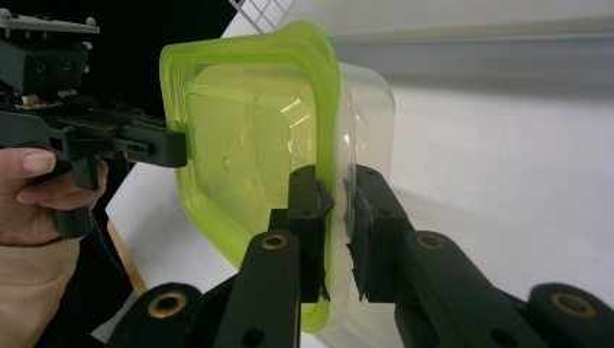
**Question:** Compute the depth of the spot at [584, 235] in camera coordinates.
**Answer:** 0.135 metres

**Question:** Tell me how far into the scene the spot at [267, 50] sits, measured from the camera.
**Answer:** 0.126 metres

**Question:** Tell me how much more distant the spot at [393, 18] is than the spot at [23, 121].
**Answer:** 0.055 metres

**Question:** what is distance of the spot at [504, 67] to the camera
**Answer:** 0.191 metres

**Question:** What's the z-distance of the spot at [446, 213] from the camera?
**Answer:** 0.174 metres

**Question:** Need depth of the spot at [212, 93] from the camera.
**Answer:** 0.201 metres

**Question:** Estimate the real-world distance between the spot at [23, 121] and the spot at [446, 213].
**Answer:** 0.266 metres

